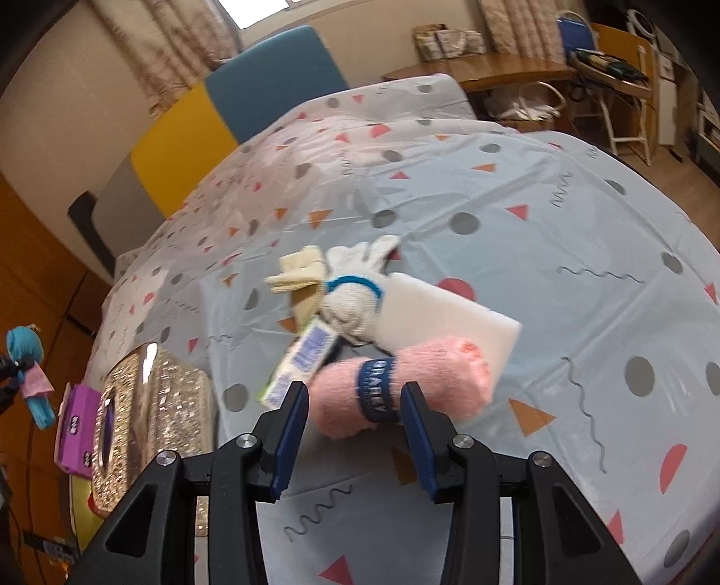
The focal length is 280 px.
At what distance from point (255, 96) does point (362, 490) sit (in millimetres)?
937

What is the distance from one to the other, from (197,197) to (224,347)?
0.70m

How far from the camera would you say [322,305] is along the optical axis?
0.20m

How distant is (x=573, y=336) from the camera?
155 mm

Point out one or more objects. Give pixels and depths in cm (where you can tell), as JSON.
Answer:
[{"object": "glittery gold box", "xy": [153, 405], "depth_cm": 17.5}, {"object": "wooden desk", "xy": [495, 72]}, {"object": "rolled pink towel", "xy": [432, 378], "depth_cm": 13.4}, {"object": "purple packet", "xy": [74, 428]}, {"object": "blue-and-white packet", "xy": [306, 356], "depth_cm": 18.2}, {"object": "cream cloth", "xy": [299, 275], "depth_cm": 21.0}]

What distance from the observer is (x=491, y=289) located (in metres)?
0.21

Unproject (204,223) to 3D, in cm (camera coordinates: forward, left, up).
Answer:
(62.6, 39.3, 23.9)

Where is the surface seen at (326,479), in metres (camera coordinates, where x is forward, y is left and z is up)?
(0.178, 0.020, -0.122)

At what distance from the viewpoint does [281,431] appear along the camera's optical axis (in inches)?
3.33

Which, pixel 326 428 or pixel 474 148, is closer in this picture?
pixel 326 428

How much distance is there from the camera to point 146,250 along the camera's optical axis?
2.359 feet

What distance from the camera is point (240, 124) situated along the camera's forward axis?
64.6 cm

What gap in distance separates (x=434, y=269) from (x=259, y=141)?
614mm

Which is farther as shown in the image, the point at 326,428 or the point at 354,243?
the point at 354,243

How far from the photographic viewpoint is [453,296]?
0.17 m

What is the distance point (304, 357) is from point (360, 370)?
0.04 meters

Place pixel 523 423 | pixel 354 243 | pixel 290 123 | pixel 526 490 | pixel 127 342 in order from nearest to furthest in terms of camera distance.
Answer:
pixel 526 490 → pixel 523 423 → pixel 354 243 → pixel 127 342 → pixel 290 123

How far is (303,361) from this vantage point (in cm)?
17.9
